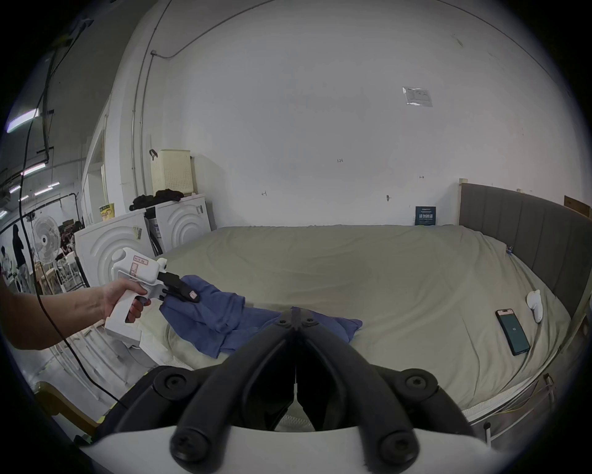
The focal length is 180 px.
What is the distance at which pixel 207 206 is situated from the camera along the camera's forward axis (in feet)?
5.571

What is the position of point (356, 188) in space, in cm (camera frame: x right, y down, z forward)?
(44.4, -35.6, 120.5)

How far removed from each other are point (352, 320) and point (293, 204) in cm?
114.0

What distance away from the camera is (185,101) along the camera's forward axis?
1369 millimetres

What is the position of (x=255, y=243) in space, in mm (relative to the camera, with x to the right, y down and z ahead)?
(-242, 34, 1014)

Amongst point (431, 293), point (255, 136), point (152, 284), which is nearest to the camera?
point (152, 284)

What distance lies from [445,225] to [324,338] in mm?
1406

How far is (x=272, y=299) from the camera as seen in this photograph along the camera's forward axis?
496 millimetres

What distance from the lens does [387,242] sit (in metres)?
0.797

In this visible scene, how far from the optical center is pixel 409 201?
1.102m

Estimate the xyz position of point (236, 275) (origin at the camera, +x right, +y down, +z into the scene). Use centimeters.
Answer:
(-23.5, 15.0, 65.6)

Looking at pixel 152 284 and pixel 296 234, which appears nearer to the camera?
pixel 152 284

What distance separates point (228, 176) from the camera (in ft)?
4.926

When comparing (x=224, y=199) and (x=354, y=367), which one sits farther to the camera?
(x=224, y=199)

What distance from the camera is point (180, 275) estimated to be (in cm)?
67.6

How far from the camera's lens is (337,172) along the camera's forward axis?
1212 mm

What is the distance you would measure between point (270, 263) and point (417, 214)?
1123mm

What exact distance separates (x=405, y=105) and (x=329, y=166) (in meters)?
0.788

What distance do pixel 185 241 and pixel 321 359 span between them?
1559 millimetres

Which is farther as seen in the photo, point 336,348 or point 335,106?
point 335,106

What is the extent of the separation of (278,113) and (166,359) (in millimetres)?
1603

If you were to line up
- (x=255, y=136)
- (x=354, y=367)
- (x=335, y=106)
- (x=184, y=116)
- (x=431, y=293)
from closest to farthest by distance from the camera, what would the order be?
(x=354, y=367) < (x=431, y=293) < (x=335, y=106) < (x=255, y=136) < (x=184, y=116)

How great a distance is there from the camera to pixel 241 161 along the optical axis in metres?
1.415
